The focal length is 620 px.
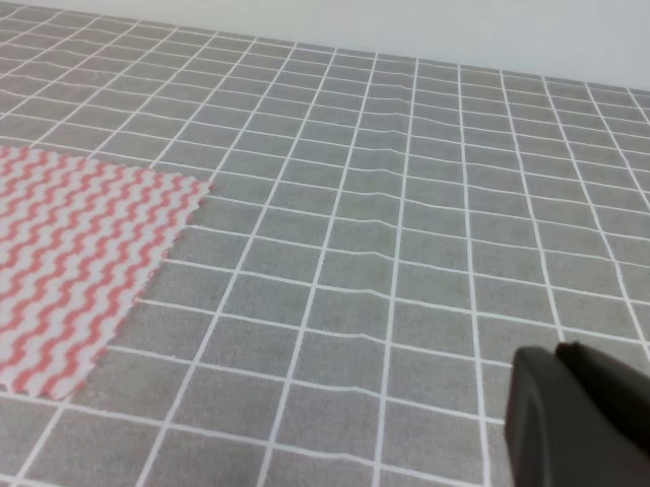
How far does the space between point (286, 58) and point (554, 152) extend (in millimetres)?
310

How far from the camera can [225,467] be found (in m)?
0.263

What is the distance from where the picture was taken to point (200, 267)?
37.4 centimetres

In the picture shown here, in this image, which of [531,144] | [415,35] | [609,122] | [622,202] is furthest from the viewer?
[415,35]

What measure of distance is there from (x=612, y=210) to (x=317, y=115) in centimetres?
26.6

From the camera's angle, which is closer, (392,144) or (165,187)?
(165,187)

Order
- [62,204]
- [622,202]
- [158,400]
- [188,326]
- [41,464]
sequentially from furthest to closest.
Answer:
[622,202] > [62,204] > [188,326] > [158,400] > [41,464]

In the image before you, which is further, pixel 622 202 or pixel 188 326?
pixel 622 202

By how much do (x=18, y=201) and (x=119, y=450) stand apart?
22.0cm

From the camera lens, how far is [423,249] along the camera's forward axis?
0.413 metres

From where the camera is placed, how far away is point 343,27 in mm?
737

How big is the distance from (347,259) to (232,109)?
24.3cm

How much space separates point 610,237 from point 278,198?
9.47 inches

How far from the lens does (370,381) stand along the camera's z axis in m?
0.311

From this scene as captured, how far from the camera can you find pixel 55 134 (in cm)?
49.5

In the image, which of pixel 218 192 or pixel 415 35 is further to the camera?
pixel 415 35

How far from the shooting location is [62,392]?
0.287m

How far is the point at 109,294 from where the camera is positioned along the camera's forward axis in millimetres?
345

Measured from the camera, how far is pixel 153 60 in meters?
0.649

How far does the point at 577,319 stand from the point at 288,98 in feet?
1.155

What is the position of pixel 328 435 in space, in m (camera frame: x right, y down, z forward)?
(0.007, 0.079, 0.282)

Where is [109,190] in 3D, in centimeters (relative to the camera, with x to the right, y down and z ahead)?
(-14.3, -5.0, 43.4)

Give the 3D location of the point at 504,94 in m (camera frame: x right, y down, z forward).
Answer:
(0.204, -0.179, 0.668)
